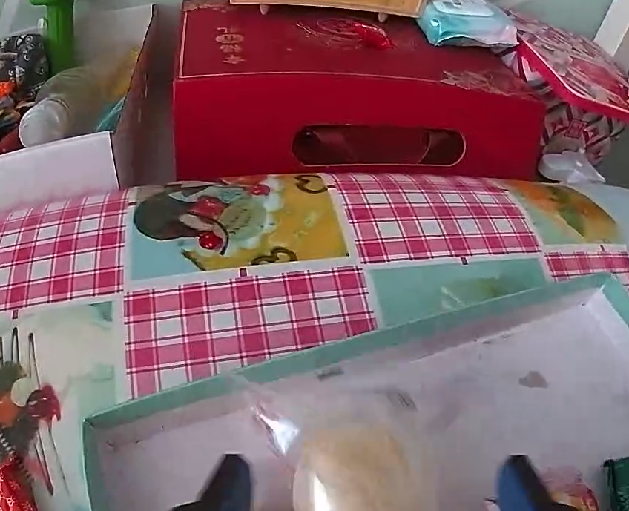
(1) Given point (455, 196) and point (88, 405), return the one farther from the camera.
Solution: point (455, 196)
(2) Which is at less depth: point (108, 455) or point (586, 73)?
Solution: point (108, 455)
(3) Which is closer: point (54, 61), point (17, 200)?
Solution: point (17, 200)
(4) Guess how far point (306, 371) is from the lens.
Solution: 18.7 cm
